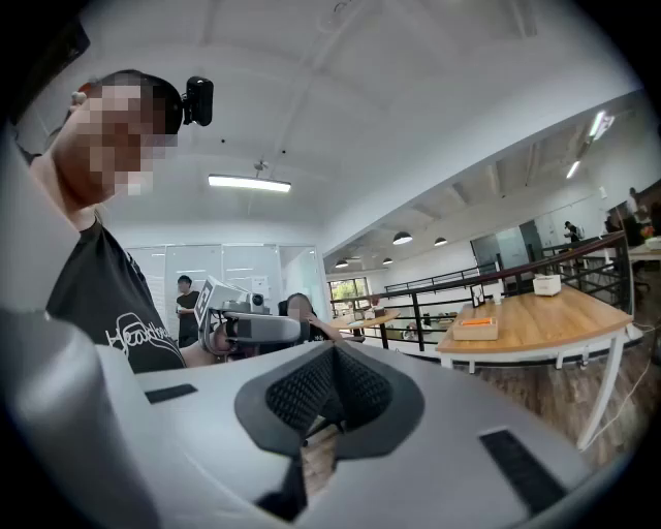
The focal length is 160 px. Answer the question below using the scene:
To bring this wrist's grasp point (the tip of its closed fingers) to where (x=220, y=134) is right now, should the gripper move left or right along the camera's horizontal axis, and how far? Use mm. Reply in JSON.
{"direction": "left", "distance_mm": 1801}

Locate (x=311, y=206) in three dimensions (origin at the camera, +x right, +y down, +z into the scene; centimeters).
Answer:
(-52.6, -156.8, 402.0)

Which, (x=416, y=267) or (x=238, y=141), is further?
(x=416, y=267)

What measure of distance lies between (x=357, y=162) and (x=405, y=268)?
5.903 metres

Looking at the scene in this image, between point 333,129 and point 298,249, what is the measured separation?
260.5cm

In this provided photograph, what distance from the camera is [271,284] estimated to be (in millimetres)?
3096

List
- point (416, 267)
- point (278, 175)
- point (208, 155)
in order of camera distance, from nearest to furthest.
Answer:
point (208, 155) < point (278, 175) < point (416, 267)

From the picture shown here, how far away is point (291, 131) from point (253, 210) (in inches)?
72.08

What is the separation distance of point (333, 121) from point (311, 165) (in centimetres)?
100.6

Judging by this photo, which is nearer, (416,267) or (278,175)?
(278,175)

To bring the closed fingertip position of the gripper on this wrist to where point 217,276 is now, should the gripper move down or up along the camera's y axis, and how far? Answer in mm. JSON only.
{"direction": "down", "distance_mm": 174}

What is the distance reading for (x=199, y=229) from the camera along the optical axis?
255.5 centimetres

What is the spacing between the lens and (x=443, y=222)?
555.8cm

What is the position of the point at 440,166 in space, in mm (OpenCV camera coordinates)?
(1409, -1258, 1569)

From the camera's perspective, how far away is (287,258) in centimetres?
346.5

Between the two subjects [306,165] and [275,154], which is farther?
[306,165]

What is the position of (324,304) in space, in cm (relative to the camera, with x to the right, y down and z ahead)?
(-14.5, 93.3, 358.1)

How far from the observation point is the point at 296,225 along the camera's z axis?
371.9cm

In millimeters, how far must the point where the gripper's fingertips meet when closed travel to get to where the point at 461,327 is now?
950

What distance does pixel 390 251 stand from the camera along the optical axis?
7495mm

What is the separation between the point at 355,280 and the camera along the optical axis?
6736 millimetres

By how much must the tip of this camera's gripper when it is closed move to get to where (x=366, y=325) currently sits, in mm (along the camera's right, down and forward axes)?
(390, 618, 1507)

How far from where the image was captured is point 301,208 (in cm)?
384.6

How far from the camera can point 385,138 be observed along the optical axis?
2.214 m

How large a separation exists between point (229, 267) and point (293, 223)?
177.1 centimetres

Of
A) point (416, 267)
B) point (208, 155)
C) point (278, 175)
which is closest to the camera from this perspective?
point (208, 155)

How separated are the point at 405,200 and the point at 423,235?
532.3 centimetres
